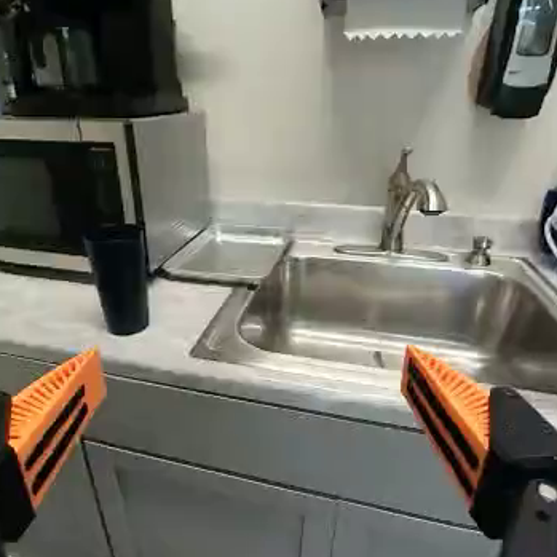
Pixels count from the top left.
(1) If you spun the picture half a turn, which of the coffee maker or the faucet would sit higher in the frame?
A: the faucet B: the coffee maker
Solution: A
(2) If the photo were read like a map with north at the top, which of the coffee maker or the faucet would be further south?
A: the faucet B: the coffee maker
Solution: A
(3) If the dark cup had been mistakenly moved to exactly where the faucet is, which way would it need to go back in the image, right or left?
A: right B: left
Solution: B
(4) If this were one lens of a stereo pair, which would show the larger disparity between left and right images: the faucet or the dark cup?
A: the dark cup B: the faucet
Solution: A
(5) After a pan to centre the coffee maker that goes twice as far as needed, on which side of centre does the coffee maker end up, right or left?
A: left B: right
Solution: B
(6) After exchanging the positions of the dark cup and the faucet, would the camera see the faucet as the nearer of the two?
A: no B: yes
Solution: B
